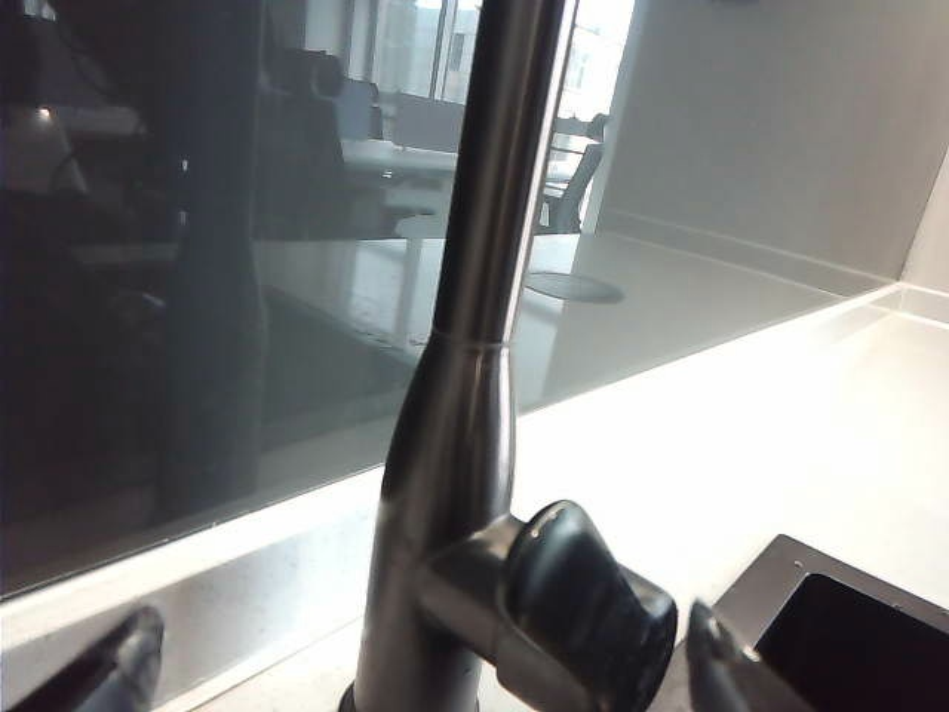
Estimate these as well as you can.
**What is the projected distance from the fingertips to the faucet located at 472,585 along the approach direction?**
68 mm

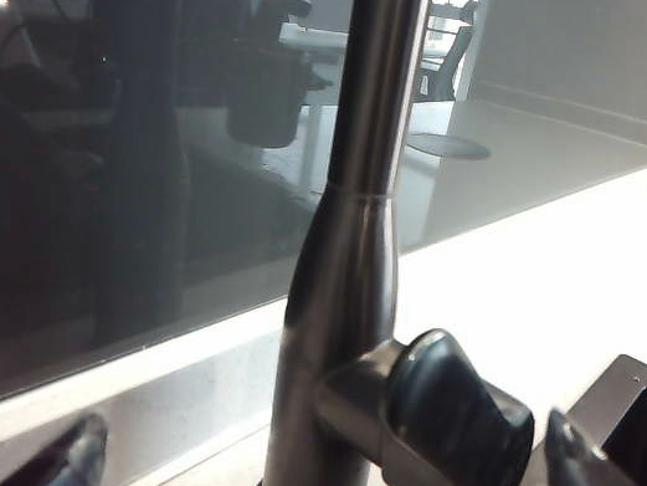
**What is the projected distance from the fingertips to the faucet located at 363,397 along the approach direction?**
66 mm

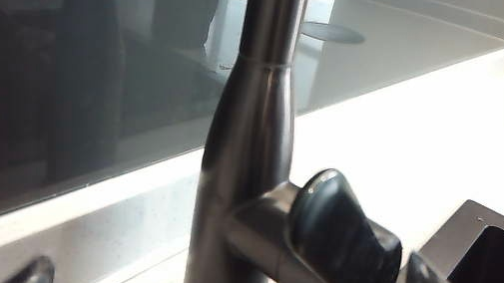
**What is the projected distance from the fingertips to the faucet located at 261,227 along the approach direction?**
70 mm

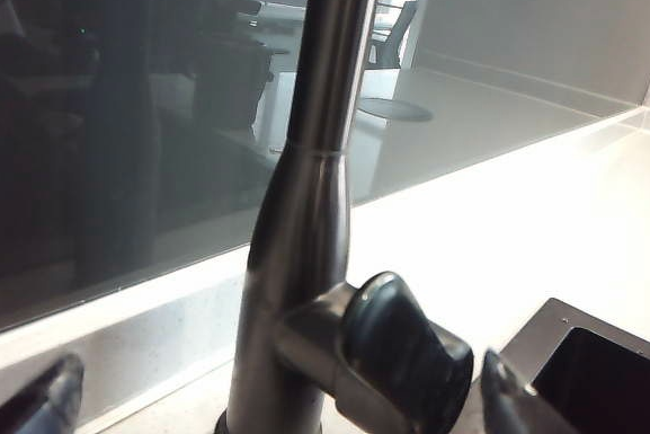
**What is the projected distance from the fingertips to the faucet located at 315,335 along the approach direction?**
68 mm

